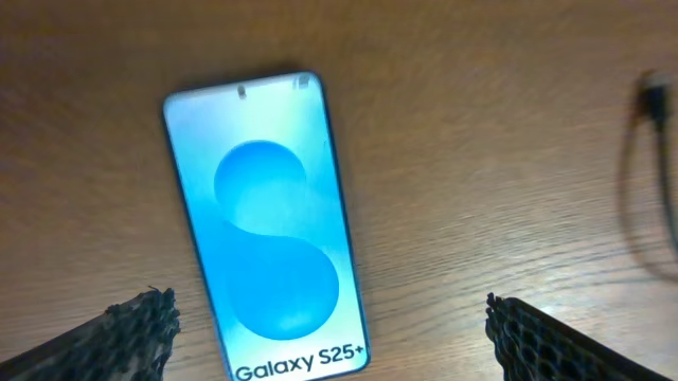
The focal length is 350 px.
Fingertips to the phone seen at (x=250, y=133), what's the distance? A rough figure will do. 4 inches
